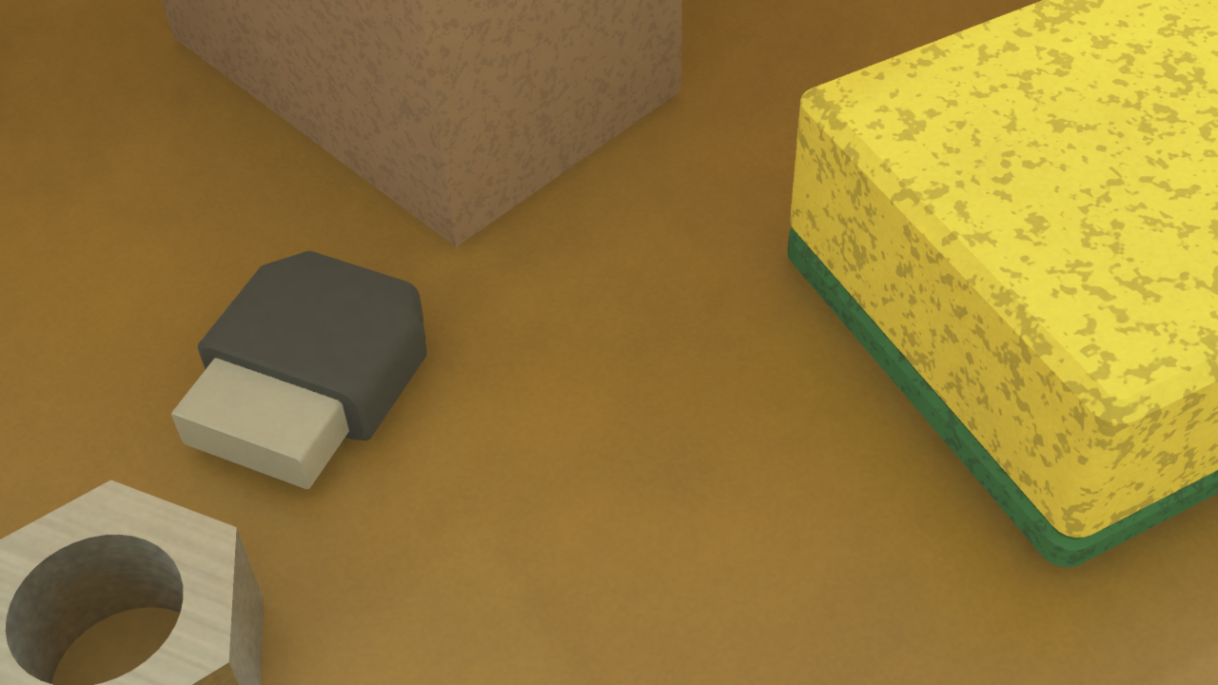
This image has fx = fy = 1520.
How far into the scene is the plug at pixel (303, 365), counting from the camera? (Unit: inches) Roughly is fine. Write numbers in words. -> eight inches
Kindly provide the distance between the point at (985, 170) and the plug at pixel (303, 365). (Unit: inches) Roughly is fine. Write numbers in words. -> four inches
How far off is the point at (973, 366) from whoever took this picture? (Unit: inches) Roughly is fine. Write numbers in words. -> eight inches
